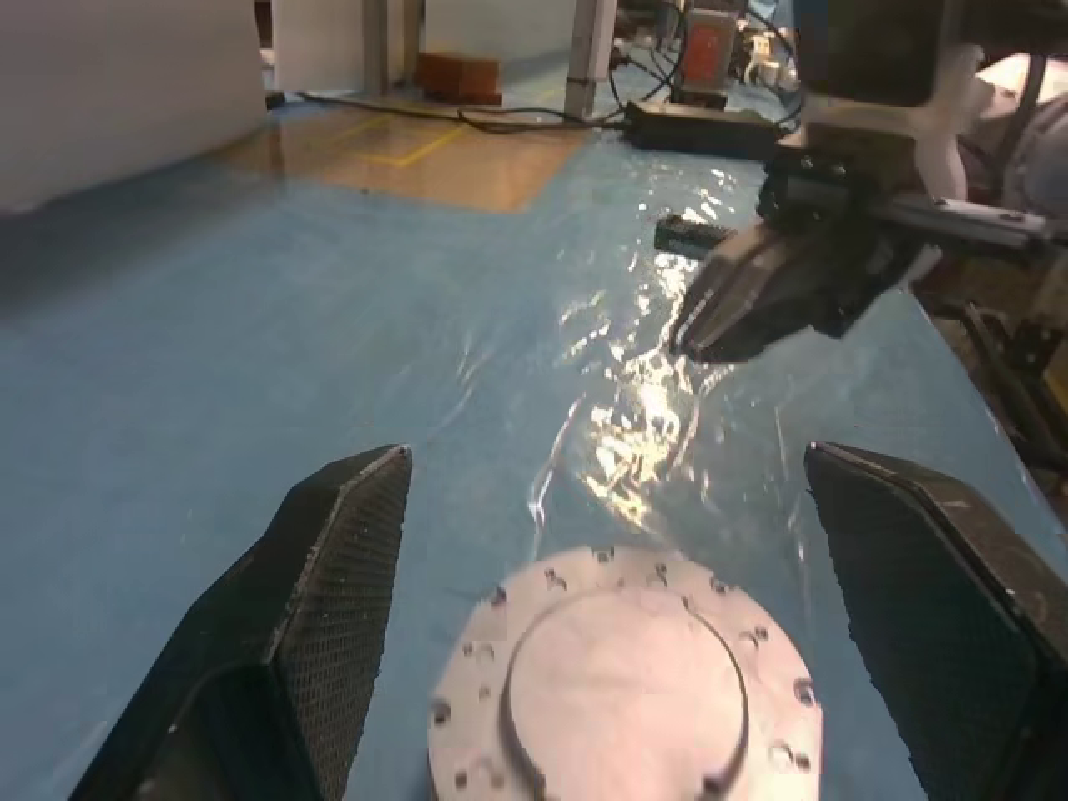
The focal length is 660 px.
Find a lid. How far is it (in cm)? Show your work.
Pixel: (618, 685)
Opposite edges: (441, 673), (810, 673)
Apparent span = 810 - 441 = 369 px
True span ≈ 9.1 cm
Depth = focal length · true span / apparent span = 660 · 9.1 / 369 = 16.3 cm
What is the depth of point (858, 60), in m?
0.190
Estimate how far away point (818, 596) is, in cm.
24.9
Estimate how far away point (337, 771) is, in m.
0.070
